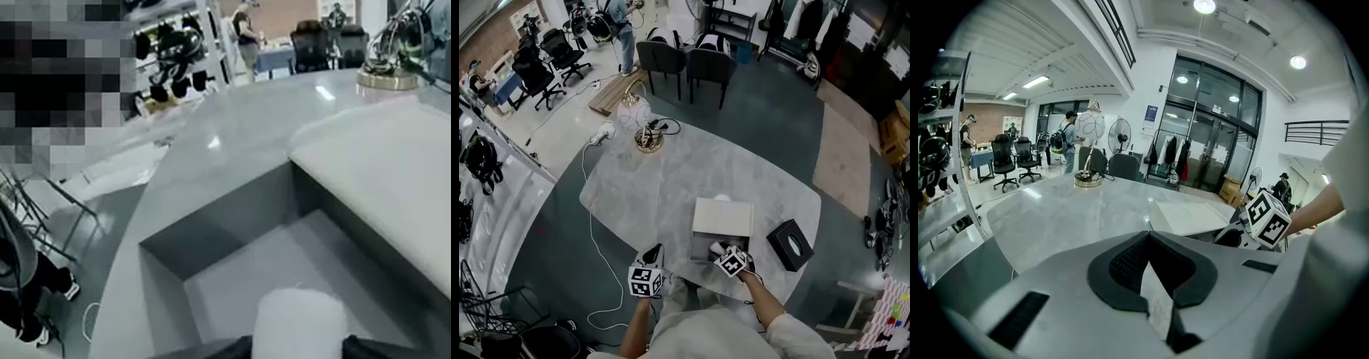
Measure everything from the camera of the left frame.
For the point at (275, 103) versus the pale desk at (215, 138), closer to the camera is the pale desk at (215, 138).
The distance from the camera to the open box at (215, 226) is 162 mm.
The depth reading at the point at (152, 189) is 317 mm.
